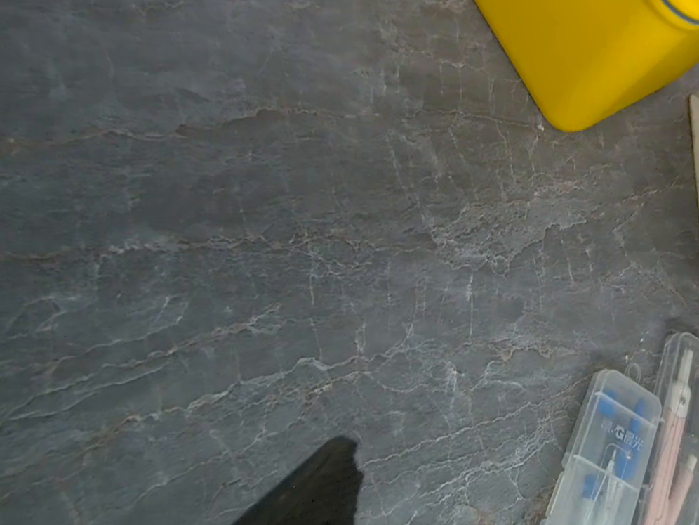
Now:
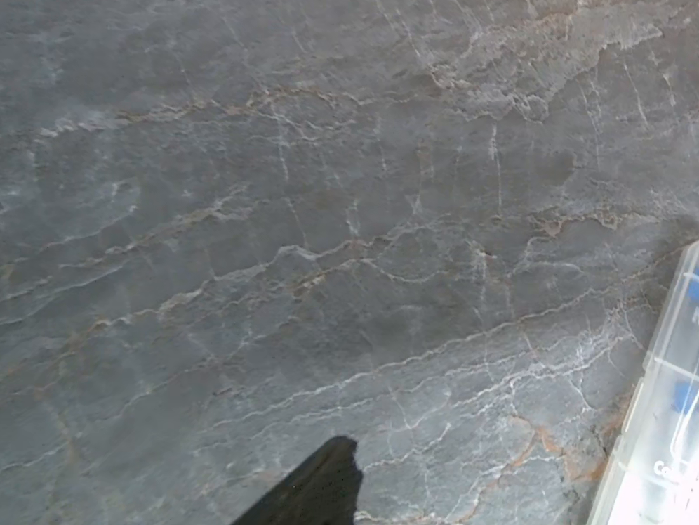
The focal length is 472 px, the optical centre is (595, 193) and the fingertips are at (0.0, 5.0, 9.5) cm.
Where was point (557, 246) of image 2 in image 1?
[508, 368]
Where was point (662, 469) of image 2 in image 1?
out of view
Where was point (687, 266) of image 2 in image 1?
[597, 387]
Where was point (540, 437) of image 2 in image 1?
[484, 522]
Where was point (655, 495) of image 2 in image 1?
out of view
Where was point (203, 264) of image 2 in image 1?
[233, 370]
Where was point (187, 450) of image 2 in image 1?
out of view
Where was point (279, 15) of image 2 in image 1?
[324, 177]
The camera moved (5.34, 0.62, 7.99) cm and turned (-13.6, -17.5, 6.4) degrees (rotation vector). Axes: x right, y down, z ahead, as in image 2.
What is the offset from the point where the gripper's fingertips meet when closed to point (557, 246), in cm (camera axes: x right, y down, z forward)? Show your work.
Match in image 1: (508, 368)
Lens distortion: small
Without the rotation = (508, 368) rotated by (13.6, 17.5, -6.4) degrees = (667, 248)
Disparity in x = 667 - 557 = 110 px
Pixels from centre = 667 - 595 = 72 px
Depth = (focal length × move right - pixels from centre × move ahead) / disparity = (472 × 5.34 - 72 × 7.99) / 110 = (2520.48 - 575.28) / 110 = 1945.2 / 110 = 17.7 cm
Right of the camera ≈ -1.4 cm
Down from the camera ≈ 1.8 cm
From the fingertips = (right, down, depth) - fingertips = (-1.4, 1.8, 17.7) - (0.0, 5.0, 9.5) = (-1.4, -3.2, 8.2) cm
Would the fingertips close on that exact spot? no
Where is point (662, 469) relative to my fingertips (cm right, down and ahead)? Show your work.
Match in image 1: out of view, so can't triangulate
Depth ≈ 16.4 cm
Right of the camera ≈ 2.3 cm
Down from the camera ≈ 9.0 cm
From the fingertips = (right, down, depth) - fingertips = (2.3, 9.0, 16.4) - (0.0, 5.0, 9.5) = (2.3, 4.0, 6.9) cm
Would the fingertips close on that exact spot? no
